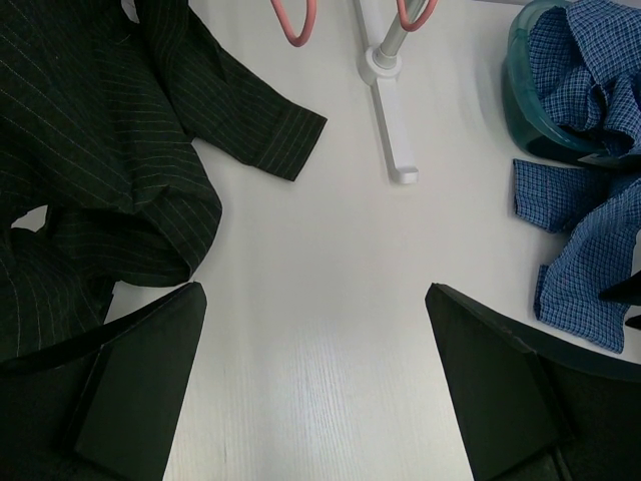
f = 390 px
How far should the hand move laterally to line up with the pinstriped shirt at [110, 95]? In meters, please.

left by 0.195

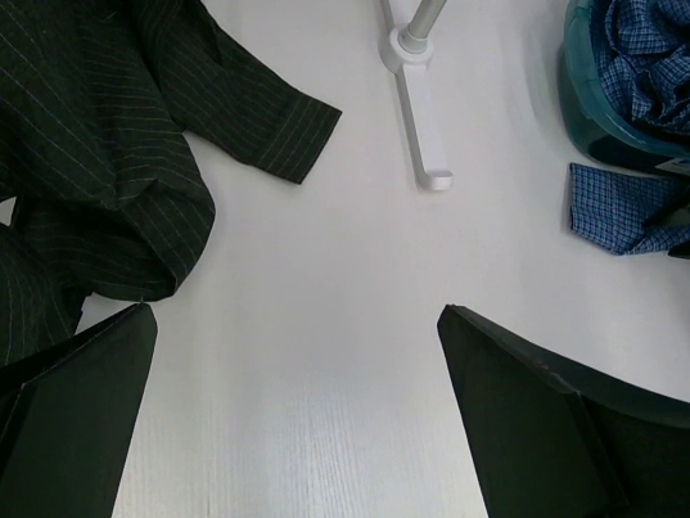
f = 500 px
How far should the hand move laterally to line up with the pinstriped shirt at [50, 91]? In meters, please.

left by 0.139

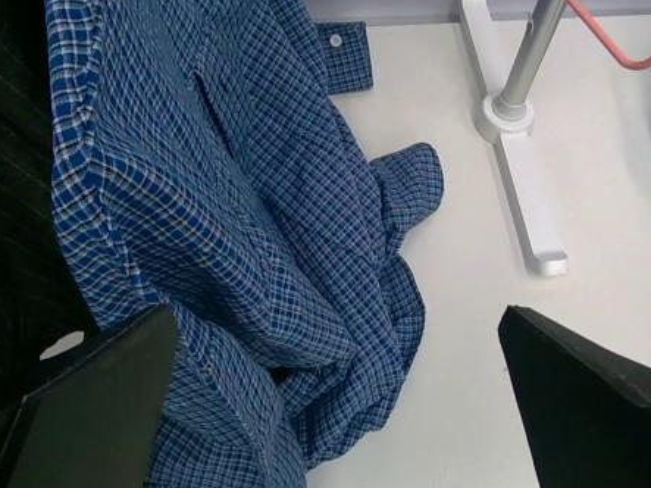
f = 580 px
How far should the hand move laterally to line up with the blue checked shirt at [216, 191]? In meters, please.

left by 0.062

